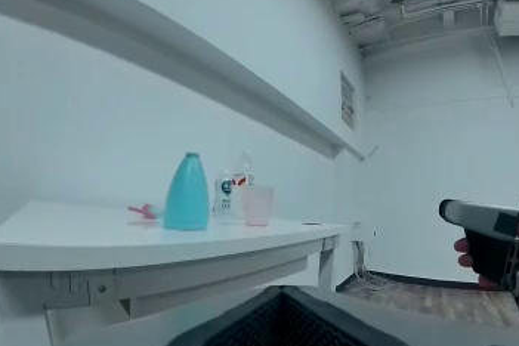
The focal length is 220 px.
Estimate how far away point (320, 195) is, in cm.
202.0
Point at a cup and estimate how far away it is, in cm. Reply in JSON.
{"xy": [259, 207], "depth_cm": 53.4}
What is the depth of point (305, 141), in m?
1.824
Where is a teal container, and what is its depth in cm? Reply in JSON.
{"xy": [187, 192], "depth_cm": 37.5}
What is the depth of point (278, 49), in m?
1.298
